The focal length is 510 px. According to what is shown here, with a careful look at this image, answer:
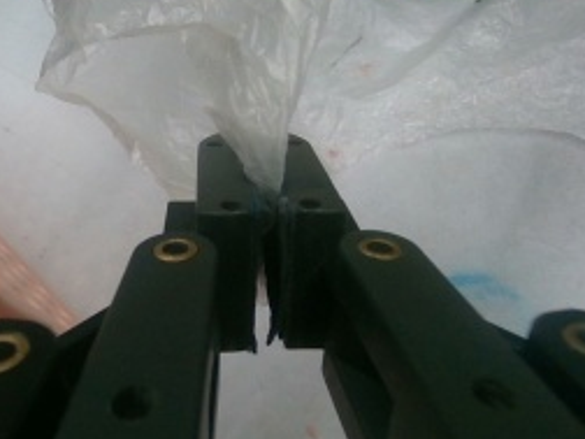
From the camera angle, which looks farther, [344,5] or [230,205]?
[344,5]

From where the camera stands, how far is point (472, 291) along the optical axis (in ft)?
0.528

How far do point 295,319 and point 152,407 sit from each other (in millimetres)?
44

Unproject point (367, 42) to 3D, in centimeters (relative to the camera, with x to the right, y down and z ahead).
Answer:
(3.2, -7.6, 22.0)

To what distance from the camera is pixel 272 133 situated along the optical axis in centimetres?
10.5

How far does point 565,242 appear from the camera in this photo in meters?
0.163

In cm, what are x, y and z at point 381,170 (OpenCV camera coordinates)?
(3.2, -1.8, 18.8)

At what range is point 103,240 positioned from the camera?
0.199 meters

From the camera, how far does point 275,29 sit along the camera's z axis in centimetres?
10.8

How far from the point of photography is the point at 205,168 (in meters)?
0.104

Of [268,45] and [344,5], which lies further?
[344,5]

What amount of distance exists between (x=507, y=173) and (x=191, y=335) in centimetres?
14.6

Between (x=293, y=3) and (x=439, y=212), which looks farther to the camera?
(x=439, y=212)

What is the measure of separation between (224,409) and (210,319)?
0.103 m

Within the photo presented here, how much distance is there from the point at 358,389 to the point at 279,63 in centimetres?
6.7

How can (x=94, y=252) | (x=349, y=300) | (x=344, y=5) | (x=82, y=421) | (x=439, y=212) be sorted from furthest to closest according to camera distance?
(x=344, y=5)
(x=94, y=252)
(x=439, y=212)
(x=349, y=300)
(x=82, y=421)

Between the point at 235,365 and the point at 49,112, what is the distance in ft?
0.556

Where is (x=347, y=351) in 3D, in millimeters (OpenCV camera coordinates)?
(9, 22, 86)

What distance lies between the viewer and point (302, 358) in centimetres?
16.0

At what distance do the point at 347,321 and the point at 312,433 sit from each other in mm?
79

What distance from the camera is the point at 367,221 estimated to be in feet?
0.588

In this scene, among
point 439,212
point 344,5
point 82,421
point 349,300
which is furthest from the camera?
point 344,5

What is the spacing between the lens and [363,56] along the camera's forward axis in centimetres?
21.7
